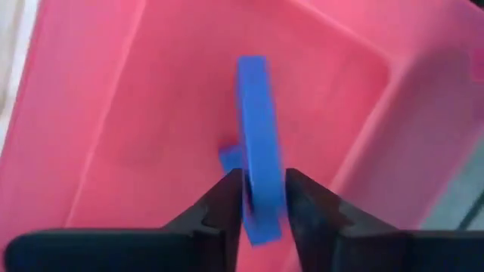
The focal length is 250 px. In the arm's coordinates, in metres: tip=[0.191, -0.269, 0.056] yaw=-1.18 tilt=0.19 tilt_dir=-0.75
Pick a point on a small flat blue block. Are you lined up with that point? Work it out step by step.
Small flat blue block: pixel (256, 143)
Where the gripper would land: (266, 180)
Error right in the image ≈ -0.007 m
Error up in the image ≈ 0.020 m
Image right, in the arm's axes = (cos(yaw), sin(yaw)) = (cos(-1.18), sin(-1.18)) = (0.381, -0.925)
Image up, in the arm's axes = (-sin(yaw), cos(yaw)) = (0.925, 0.381)
Move = error right · image right + error up · image up = -0.007 · (0.381, -0.925) + 0.020 · (0.925, 0.381) = (0.016, 0.014) m
Target = tip + move = (0.191, -0.269) + (0.016, 0.014) = (0.207, -0.255) m
Distance to move = √(0.016² + 0.014²) = 0.021 m
Lined up (within 0.02 m)? 0.021 ≥ 0.02, so no
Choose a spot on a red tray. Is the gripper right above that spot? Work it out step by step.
Red tray: pixel (114, 113)
Where the gripper would land: (266, 180)
Error right in the image ≈ -0.083 m
Error up in the image ≈ 0.020 m
Image right, in the arm's axes = (cos(yaw), sin(yaw)) = (cos(-1.18), sin(-1.18)) = (0.381, -0.925)
Image up, in the arm's axes = (-sin(yaw), cos(yaw)) = (0.925, 0.381)
Move = error right · image right + error up · image up = -0.083 · (0.381, -0.925) + 0.020 · (0.925, 0.381) = (-0.013, 0.084) m
Target = tip + move = (0.191, -0.269) + (-0.013, 0.084) = (0.178, -0.185) m
Distance to move = √((-0.013)² + 0.084²) = 0.085 m
Lined up (within 0.02 m)? 0.085 ≥ 0.02, so no
